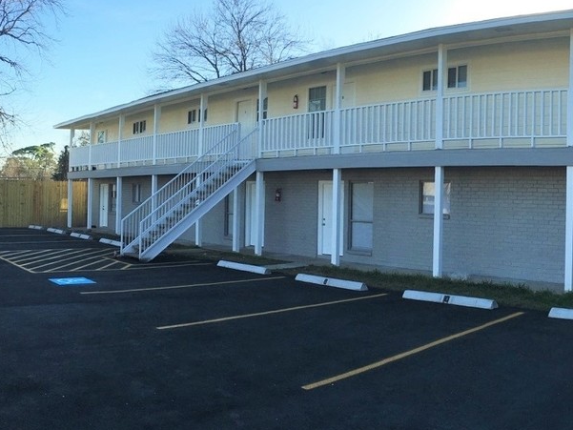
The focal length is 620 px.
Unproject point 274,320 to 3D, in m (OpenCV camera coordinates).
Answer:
(-0.15, 1.56, 9.38)

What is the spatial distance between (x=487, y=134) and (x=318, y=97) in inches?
261

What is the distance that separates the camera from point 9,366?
7065 mm

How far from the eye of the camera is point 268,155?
17.5m

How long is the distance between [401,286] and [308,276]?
2.17 meters

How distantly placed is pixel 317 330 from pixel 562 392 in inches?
144

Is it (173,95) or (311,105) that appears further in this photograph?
(173,95)

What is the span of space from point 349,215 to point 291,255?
7.85 feet

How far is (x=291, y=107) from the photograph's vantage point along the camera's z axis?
18.7 m

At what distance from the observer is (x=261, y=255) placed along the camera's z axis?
17.9m

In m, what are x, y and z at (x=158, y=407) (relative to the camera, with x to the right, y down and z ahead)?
(-1.08, 1.67, 5.71)

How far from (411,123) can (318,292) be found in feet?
13.9

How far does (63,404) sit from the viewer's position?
19.1ft

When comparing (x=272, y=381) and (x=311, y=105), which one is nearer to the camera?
(x=272, y=381)

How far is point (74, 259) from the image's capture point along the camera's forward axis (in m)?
18.0

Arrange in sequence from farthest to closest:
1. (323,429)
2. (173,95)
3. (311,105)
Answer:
(173,95) → (311,105) → (323,429)

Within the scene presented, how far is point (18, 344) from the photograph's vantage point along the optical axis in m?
8.04

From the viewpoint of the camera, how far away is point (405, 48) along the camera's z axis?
1341 cm

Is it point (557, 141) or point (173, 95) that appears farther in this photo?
point (173, 95)

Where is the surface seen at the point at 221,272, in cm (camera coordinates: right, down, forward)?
(-146, 134, 1515)

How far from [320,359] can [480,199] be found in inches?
297

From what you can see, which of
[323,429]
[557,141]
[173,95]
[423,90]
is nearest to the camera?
[323,429]

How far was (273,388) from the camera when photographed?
617cm
